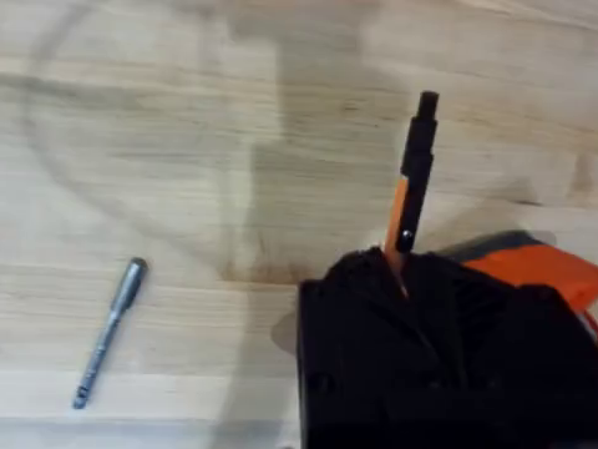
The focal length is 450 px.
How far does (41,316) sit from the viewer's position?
1.158 ft

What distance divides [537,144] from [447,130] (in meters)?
0.078

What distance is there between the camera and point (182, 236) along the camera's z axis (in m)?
0.350

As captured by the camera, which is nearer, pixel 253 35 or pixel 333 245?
pixel 253 35

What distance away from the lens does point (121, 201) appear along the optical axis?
0.335 metres

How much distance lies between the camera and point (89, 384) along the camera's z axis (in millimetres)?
370

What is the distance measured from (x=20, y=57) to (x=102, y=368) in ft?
0.798

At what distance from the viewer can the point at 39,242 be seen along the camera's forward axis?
33.5 cm

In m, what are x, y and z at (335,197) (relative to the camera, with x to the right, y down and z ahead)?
(0.029, -0.021, 0.358)

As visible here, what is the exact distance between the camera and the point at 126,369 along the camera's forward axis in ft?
1.242

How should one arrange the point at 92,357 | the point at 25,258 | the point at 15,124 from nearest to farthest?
the point at 15,124 → the point at 25,258 → the point at 92,357

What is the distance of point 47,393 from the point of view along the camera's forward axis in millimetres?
374

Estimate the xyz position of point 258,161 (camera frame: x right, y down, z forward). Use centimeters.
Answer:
(-3.0, -4.7, 34.1)

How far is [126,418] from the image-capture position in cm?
39.2

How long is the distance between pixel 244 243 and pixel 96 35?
17.7 cm

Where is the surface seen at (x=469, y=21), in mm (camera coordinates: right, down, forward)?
(122, -146, 330)

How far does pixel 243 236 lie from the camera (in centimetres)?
35.7

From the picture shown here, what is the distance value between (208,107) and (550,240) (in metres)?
0.309

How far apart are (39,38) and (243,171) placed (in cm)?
15.8

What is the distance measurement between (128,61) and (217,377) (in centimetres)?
26.2

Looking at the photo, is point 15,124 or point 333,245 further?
point 333,245

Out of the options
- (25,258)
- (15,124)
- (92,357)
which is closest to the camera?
(15,124)

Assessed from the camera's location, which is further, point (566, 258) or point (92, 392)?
point (92, 392)
